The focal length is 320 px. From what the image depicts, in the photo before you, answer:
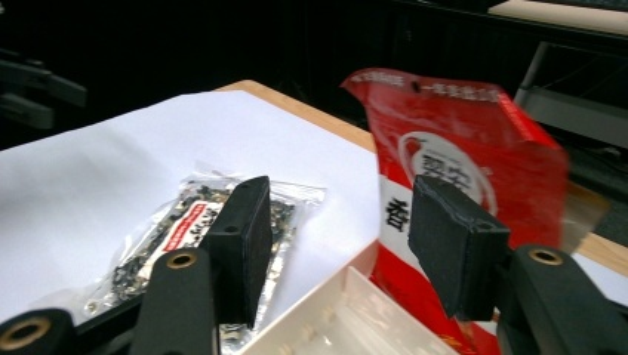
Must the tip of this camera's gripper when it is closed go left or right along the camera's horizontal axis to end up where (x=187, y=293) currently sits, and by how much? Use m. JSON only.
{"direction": "left", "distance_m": 0.031}

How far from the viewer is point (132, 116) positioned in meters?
0.605

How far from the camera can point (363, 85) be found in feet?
0.788

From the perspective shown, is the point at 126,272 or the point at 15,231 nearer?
the point at 126,272

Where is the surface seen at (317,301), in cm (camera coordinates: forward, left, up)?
(27.5, -0.4, -10.6)

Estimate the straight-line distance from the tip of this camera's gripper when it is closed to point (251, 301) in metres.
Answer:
0.050

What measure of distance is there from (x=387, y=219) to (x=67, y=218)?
1.276 feet

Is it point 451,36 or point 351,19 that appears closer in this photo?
point 351,19

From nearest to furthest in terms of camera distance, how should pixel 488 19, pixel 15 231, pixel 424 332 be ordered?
1. pixel 424 332
2. pixel 15 231
3. pixel 488 19

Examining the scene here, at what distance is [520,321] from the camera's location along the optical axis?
0.212ft

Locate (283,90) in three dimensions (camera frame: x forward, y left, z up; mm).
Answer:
(1744, 162, 470)

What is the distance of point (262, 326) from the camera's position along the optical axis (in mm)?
287

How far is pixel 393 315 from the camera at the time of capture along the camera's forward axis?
0.258 meters

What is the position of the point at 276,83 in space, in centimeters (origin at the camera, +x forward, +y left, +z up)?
(174.9, 20.3, 51.2)

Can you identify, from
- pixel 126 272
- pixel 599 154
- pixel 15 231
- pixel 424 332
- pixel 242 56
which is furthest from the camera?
pixel 599 154

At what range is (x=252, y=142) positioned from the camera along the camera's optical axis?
0.540 meters

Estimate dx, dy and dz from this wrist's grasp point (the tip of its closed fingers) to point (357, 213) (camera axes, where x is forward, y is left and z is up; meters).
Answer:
(0.300, -0.048, -0.040)

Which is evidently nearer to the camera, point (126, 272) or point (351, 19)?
point (126, 272)

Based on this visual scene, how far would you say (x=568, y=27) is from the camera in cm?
86.4

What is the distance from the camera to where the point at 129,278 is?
314 millimetres

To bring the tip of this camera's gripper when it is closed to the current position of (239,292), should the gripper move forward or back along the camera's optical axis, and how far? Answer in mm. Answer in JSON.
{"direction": "back", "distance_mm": 40}

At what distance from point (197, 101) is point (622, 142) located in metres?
1.684

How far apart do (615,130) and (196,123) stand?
166.2 cm

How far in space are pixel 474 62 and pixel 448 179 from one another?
2.031 meters

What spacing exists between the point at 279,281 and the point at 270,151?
248 millimetres

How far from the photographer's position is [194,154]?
511 millimetres

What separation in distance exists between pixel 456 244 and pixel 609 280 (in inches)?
16.02
